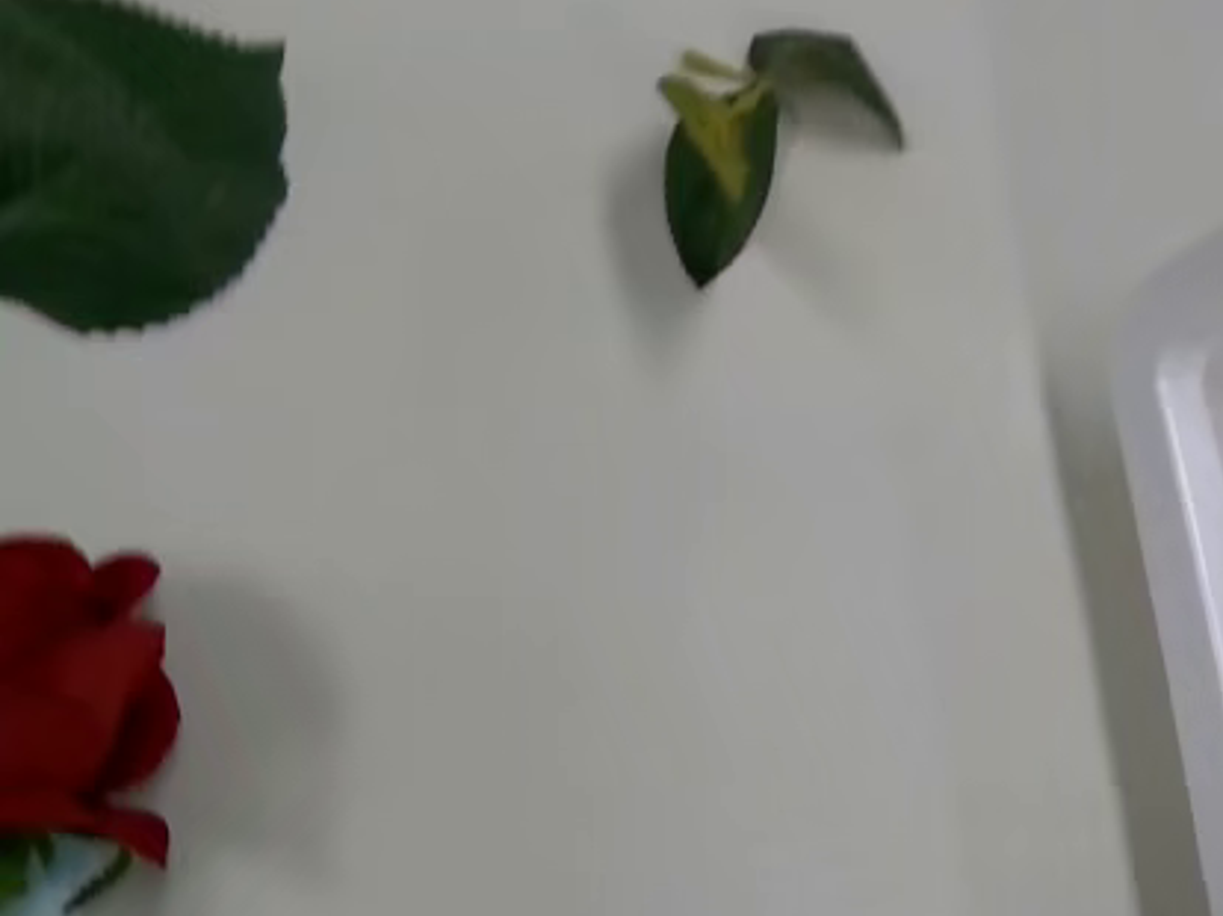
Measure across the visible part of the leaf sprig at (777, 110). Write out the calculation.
True span ~ 6.9 cm
Edge pixels: (665, 189), (861, 52)
Span in the image = sqrt((861 - 665)**2 + (189 - 52)**2) = 239 px
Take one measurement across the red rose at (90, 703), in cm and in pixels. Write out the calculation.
True span ~ 6.4 cm
Edge pixels: (90, 565), (90, 834)
Span in the image = 834 - 565 = 269 px
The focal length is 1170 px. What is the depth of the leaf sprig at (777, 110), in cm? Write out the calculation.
Distance from the camera = focal length * true span / span in the image = 1170 * 6.9 / 239 = 33.8 cm
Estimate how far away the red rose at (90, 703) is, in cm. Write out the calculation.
Distance from the camera = focal length * true span / span in the image = 1170 * 6.4 / 269 = 27.8 cm
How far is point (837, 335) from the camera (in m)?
0.323
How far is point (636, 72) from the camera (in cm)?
33.5
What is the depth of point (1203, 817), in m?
0.273
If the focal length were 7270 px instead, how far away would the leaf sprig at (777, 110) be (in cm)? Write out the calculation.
Distance from the camera = focal length * true span / span in the image = 7270 * 6.9 / 239 = 209.9 cm
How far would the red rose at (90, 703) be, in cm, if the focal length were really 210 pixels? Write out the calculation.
Distance from the camera = focal length * true span / span in the image = 210 * 6.4 / 269 = 5.0 cm
